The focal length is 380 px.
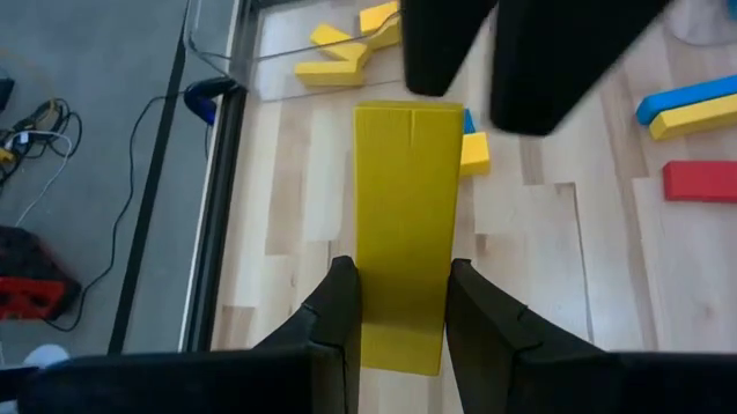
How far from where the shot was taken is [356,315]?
7.2cm

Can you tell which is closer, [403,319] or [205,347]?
[403,319]

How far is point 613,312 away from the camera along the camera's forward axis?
29.2cm

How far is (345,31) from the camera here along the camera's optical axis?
458 millimetres

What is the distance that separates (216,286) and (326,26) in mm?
325

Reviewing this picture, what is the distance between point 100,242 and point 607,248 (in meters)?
1.969

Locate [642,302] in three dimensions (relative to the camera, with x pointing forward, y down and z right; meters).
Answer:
(0.288, 0.075, 0.215)

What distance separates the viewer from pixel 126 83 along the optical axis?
1.953 m

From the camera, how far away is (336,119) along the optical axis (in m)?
0.424

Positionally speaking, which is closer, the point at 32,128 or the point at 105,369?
the point at 105,369

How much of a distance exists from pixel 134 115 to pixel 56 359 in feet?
3.742

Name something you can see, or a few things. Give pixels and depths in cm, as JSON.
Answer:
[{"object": "yellow block", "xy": [403, 235], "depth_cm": 9.0}]

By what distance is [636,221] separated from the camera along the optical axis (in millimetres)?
305

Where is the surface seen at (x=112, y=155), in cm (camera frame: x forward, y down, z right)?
(182.2, -25.0, -124.4)

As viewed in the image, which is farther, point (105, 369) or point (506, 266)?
point (506, 266)

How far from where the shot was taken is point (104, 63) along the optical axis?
206.7 centimetres

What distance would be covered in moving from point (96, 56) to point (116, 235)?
45.18 inches

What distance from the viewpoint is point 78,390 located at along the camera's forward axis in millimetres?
36
